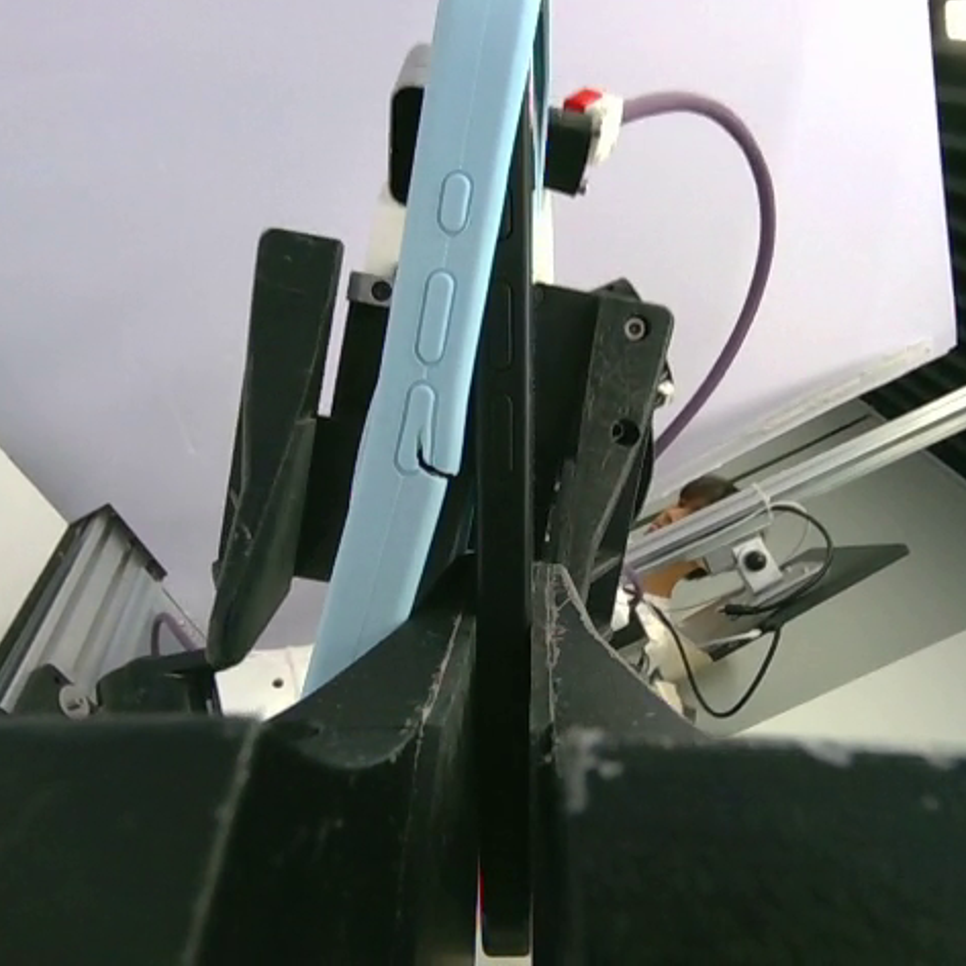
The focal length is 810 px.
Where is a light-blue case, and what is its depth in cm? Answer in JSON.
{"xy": [485, 37], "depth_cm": 10.5}
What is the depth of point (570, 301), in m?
0.234
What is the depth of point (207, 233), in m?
0.676
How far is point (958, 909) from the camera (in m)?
0.030
